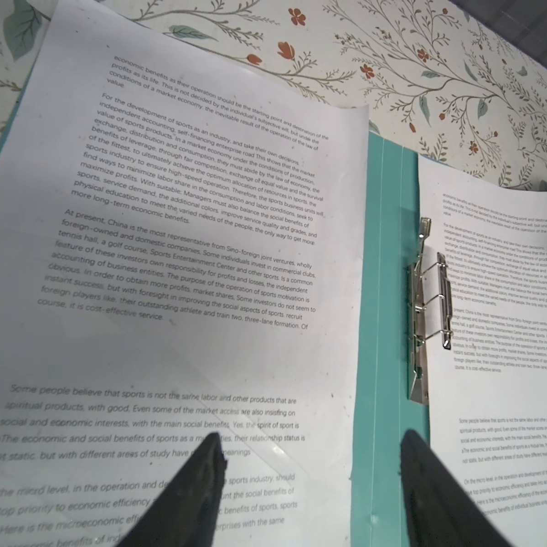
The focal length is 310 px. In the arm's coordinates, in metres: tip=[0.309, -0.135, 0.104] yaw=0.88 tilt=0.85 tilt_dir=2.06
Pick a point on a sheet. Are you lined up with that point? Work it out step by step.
Sheet: pixel (147, 316)
Going straight down, the gripper lands at: (243, 418)
Gap right in the picture ≈ -0.054 m
Gap up in the picture ≈ 0.050 m
Picture right, in the arm's axes = (cos(yaw), sin(yaw)) = (cos(0.88), sin(0.88)) = (0.637, 0.771)
Picture up, in the arm's axes = (-sin(yaw), cos(yaw)) = (-0.771, 0.637)
Move = gap right * picture right + gap up * picture up = -0.054 * (0.637, 0.771) + 0.050 * (-0.771, 0.637) = (-0.073, -0.010) m
New position = tip + move = (0.309, -0.135) + (-0.073, -0.010) = (0.236, -0.145) m
Length of the move = sqrt((-0.073)^2 + (-0.010)^2) = 0.074 m
Lined up (within 0.02 m)? 0.074 >= 0.02, so no
